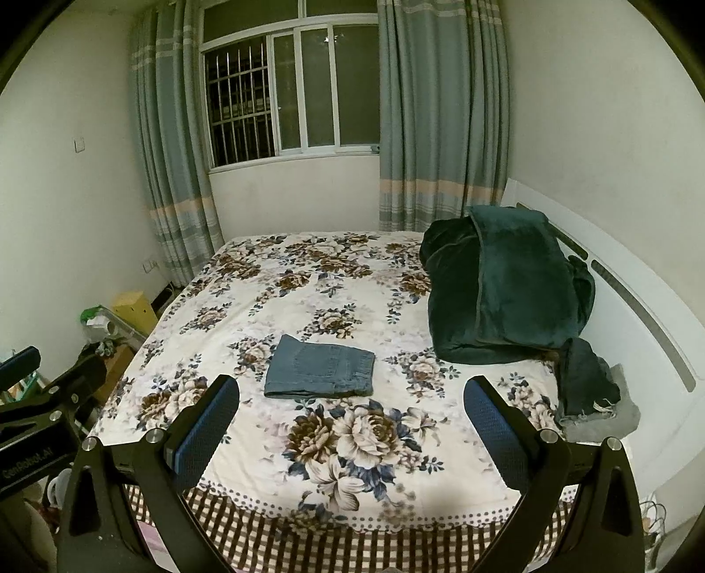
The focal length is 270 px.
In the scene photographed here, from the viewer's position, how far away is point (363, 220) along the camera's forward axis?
6.978ft

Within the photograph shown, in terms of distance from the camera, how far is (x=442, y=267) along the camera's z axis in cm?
115.5

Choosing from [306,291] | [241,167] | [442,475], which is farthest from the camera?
[241,167]

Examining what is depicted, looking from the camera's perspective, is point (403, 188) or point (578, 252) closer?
point (578, 252)

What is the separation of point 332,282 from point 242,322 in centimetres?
51.2

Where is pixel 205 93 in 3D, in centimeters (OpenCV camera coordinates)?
(-127.1, -177.1, 160.1)

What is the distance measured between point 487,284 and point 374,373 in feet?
1.80

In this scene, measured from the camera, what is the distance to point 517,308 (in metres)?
0.89

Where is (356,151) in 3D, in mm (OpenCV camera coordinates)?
(31, -1121, 1871)

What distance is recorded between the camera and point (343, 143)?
6.301 ft

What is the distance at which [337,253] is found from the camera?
5.544 feet

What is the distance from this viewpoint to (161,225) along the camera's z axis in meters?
2.05

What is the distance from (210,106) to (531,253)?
8.802 feet

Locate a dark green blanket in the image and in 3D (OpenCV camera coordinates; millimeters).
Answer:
(502, 287), at (581, -44, 940)

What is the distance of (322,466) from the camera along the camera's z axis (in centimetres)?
66.0

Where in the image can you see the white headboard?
(639, 309)

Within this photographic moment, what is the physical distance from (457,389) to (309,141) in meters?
2.04

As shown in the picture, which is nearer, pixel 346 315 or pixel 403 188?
pixel 346 315

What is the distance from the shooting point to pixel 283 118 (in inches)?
72.69
